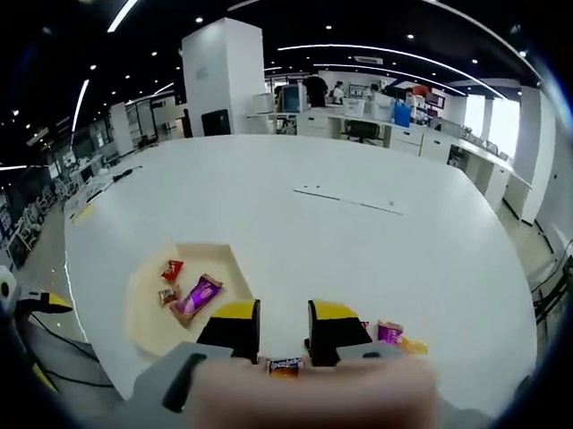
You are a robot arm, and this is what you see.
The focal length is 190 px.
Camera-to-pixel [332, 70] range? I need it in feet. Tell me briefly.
It's about 16.8ft away.
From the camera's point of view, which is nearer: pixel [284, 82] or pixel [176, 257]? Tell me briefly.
Pixel [176, 257] is nearer.
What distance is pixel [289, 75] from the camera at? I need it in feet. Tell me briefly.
Approximately 17.3ft.
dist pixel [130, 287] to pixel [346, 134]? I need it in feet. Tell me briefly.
Just about 11.2ft.
